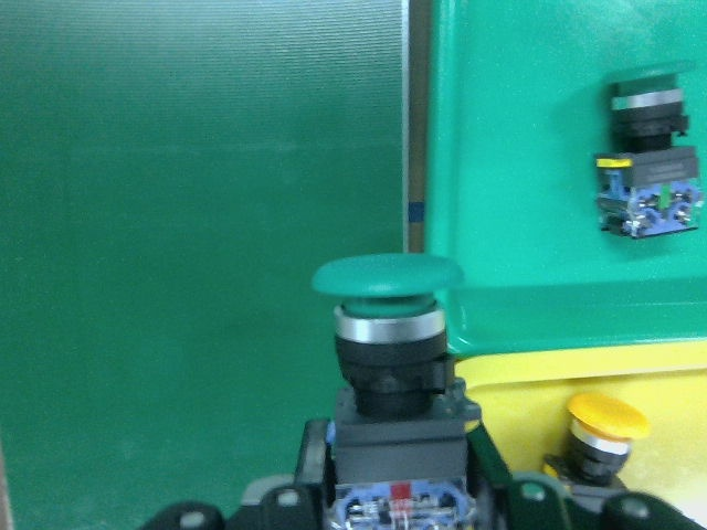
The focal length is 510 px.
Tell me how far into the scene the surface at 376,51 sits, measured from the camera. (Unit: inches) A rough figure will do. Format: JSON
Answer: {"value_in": 7}
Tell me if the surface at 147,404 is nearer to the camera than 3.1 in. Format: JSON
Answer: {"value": false}
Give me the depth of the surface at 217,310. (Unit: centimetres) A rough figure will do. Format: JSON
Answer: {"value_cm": 19}
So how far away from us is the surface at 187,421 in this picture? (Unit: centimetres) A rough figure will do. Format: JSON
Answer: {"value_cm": 19}
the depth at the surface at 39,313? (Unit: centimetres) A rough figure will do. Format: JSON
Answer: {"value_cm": 18}
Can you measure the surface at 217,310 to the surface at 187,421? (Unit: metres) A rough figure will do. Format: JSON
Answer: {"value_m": 0.04}
